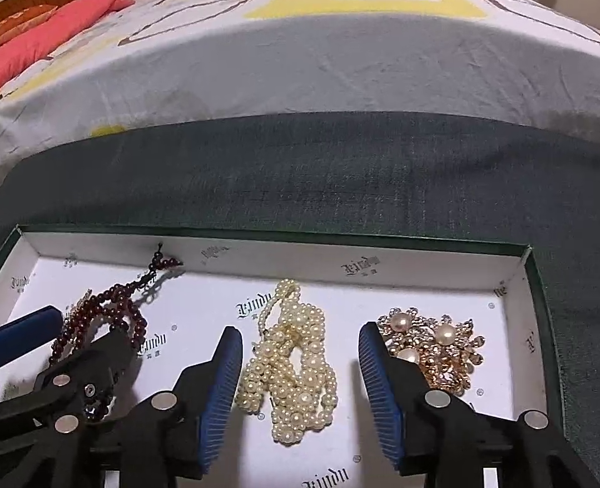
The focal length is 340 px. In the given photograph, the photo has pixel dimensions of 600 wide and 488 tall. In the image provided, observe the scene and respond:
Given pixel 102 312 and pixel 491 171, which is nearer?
pixel 102 312

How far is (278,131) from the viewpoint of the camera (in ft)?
0.937

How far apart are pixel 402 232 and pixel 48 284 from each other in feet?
0.810

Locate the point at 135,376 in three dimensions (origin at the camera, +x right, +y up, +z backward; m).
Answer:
(-0.083, -0.066, -0.148)

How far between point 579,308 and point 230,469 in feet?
0.640

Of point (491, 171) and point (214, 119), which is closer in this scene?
point (491, 171)

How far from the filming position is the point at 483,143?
0.243 m

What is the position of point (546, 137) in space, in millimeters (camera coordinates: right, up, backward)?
(225, 99, -242)

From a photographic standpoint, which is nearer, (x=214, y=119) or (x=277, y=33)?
(x=277, y=33)

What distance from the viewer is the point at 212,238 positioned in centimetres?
16.1

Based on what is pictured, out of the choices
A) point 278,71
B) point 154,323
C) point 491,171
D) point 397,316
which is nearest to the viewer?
point 397,316

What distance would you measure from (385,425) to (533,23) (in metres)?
0.403

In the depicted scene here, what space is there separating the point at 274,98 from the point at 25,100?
17.96 inches

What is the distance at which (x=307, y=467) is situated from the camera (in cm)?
11.4

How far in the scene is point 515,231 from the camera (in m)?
0.185

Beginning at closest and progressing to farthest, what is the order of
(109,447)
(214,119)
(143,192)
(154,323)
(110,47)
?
1. (109,447)
2. (154,323)
3. (143,192)
4. (214,119)
5. (110,47)

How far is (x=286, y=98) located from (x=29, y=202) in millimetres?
310

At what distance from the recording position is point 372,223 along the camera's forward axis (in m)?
0.209

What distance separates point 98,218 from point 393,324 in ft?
0.802

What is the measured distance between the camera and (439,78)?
262mm

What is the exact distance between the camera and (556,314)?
0.142m

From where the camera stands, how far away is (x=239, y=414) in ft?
0.434

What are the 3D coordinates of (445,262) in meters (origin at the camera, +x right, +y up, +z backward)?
(0.064, -0.008, -0.140)
